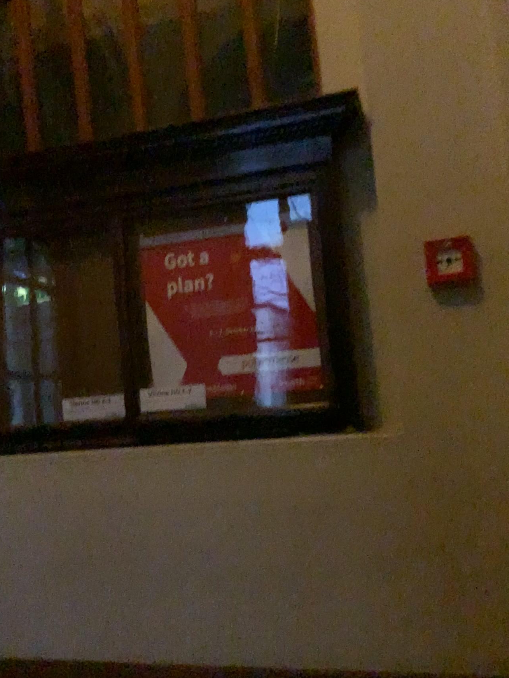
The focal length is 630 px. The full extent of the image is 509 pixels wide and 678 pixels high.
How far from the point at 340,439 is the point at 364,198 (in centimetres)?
82

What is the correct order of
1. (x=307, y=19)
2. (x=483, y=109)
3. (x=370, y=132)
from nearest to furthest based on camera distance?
1. (x=483, y=109)
2. (x=370, y=132)
3. (x=307, y=19)

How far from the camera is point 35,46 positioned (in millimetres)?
2694

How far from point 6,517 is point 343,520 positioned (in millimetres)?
1256

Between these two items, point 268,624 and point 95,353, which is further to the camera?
point 95,353

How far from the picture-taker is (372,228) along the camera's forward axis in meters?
2.04

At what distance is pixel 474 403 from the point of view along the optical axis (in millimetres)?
1949

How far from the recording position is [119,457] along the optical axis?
2253 mm

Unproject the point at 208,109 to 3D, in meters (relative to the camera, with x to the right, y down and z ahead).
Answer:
(-0.18, -0.92, 2.50)

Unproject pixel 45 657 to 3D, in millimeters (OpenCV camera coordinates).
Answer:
(-769, 1168, 2333)

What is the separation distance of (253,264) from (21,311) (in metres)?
0.95

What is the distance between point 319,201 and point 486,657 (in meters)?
1.54

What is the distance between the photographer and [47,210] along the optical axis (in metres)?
2.31

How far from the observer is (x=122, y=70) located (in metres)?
2.63

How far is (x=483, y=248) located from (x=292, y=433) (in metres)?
0.84

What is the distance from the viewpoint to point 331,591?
208 cm

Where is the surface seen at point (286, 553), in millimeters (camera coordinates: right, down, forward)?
(106, 709, 2114)

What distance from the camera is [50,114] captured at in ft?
8.85

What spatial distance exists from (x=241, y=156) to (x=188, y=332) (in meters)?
0.65

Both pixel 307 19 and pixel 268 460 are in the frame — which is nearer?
pixel 268 460

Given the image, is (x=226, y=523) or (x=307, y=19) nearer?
(x=226, y=523)

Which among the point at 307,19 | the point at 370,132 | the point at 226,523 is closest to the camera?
the point at 370,132

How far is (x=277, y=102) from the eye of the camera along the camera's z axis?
89.8 inches
